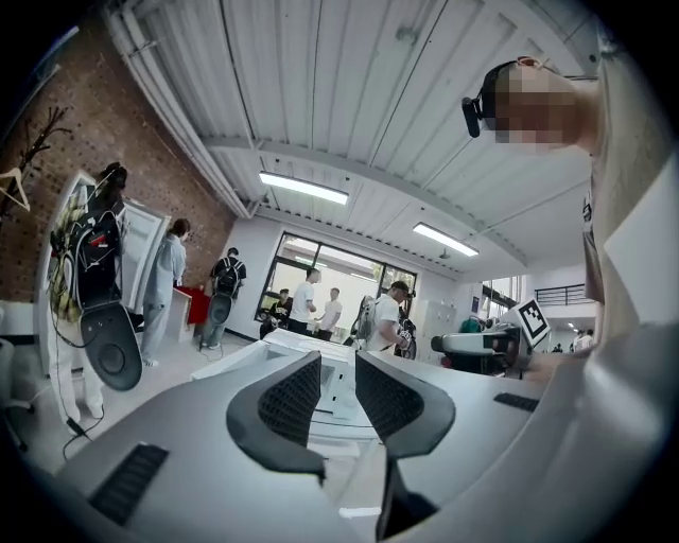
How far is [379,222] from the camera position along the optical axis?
2933 mm

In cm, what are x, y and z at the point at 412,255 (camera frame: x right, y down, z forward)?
(169.0, -44.3, 381.2)

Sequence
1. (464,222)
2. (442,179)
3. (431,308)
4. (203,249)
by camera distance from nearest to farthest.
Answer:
(442,179)
(464,222)
(203,249)
(431,308)

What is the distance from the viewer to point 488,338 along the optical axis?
16.1 cm

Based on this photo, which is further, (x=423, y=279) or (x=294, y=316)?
(x=423, y=279)

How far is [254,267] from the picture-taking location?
3.347 metres

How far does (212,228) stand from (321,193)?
2418mm

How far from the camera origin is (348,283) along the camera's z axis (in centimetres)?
388.0

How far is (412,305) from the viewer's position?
154.49 inches

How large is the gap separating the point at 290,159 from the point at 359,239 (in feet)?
7.540

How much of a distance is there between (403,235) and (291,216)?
251.7 centimetres

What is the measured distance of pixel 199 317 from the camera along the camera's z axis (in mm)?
2051

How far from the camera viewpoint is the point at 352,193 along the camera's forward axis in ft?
7.731

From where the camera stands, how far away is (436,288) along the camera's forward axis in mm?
3955

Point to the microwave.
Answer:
[317,349]

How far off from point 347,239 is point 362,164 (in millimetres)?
1955

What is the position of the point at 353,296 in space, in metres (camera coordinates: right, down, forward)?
(0.232, 0.575, 3.855)

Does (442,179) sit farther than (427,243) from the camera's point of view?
No
